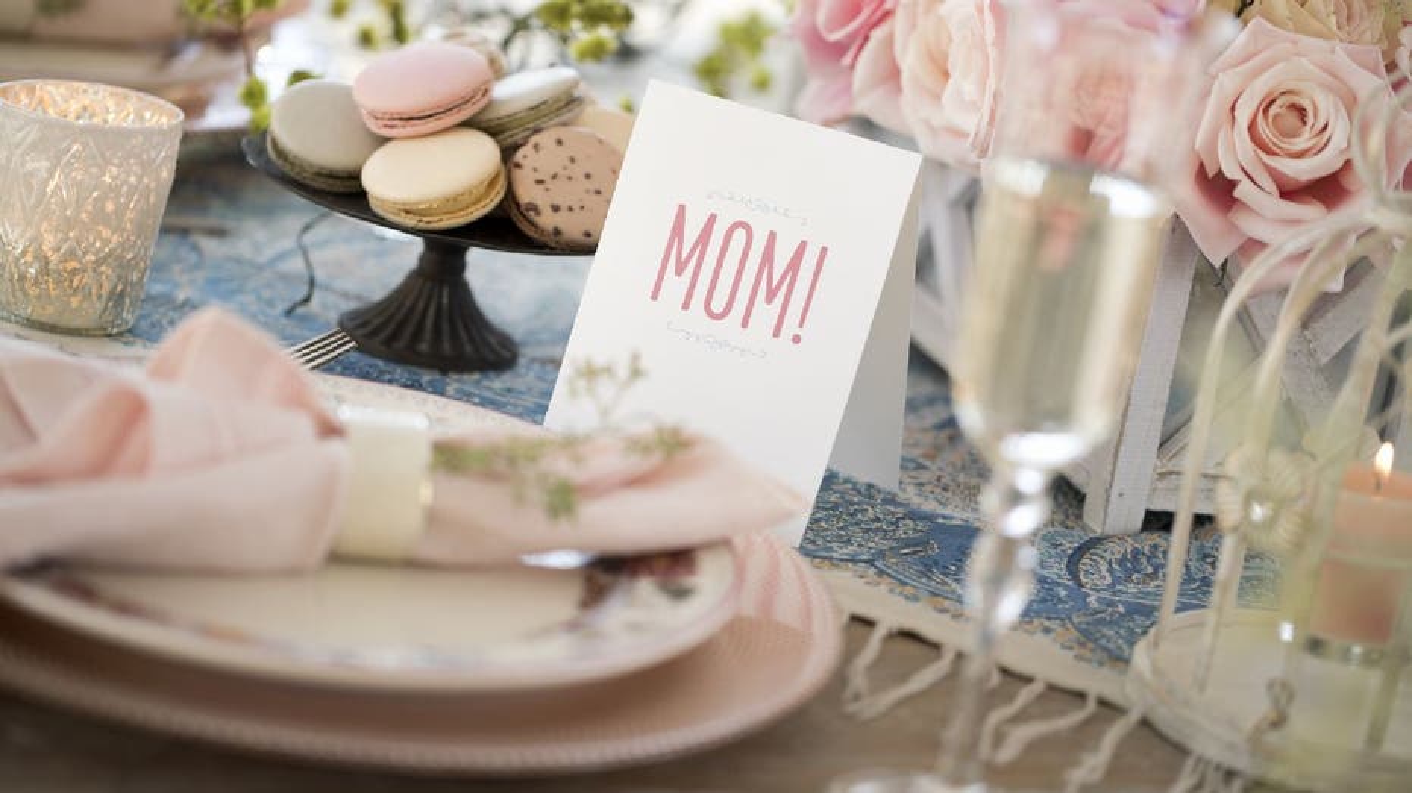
1. Let's figure out how wide the white greeting card near column 759, row 287 is. Give it in centimeters.
13.8
2. Measure longest side of the white napkin ring. Give it in centimeters.
4.3
3. Let me know the depth of the green foliage sprig near column 569, row 448. Give it in centimeters.
83.3
4. Ignore everything else; how wide is the green foliage sprig near column 569, row 448, in centimeters?
4.1
5. Estimate the physical length of the macaron near column 436, row 179 from the picture. Give it in centimeters.
5.5
